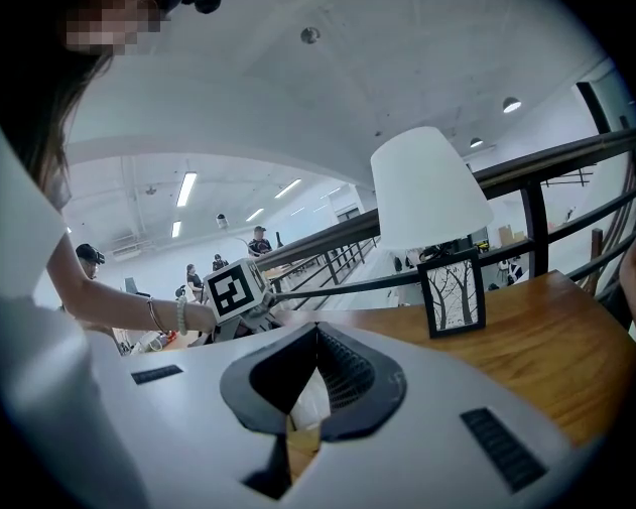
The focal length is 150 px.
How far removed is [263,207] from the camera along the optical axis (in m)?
4.997

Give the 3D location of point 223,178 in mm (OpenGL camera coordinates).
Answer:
(-2320, 1836, -3151)

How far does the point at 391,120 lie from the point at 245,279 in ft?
14.649

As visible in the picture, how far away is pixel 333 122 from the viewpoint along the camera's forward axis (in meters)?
2.484

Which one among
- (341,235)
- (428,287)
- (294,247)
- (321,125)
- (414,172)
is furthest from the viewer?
(321,125)

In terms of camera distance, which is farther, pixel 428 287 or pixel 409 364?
pixel 428 287

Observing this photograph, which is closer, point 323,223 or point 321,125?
point 321,125

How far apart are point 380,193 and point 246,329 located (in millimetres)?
278

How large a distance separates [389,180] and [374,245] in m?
3.805

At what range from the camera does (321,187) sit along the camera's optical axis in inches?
180.05

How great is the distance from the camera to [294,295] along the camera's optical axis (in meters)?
0.710

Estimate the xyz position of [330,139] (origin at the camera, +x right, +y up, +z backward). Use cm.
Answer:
(24.2, 231.5, -263.0)

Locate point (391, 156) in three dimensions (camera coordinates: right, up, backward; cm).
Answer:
(10.3, 13.6, -17.8)

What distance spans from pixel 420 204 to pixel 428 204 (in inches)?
0.42

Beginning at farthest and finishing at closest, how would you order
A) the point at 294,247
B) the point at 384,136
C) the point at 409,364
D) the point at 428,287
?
the point at 384,136
the point at 294,247
the point at 428,287
the point at 409,364

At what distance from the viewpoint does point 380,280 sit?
47.6 centimetres

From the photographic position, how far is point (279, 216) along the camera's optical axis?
16.372ft

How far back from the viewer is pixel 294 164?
2.019m

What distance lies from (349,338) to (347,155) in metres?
3.943

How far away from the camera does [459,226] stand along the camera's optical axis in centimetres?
15.2

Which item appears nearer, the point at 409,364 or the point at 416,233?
the point at 409,364

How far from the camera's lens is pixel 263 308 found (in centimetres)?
20.8

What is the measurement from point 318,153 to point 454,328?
2.766 metres
